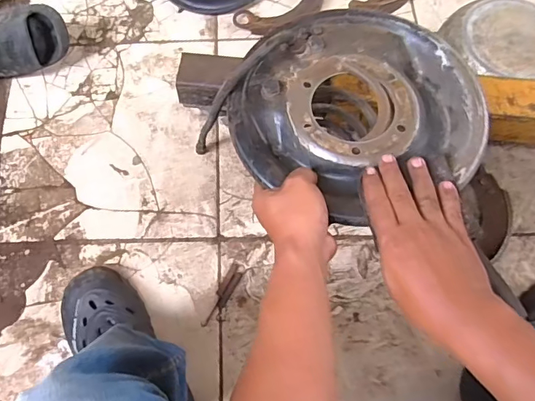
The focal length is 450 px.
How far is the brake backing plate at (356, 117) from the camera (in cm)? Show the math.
Edges: (225, 116), (488, 116)
True size ≈ 29.0 cm
Size in the image = 488 - 225 = 263 px
Depth = focal length × true size / size in the image = 450 × 29.0 / 263 = 49.6 cm
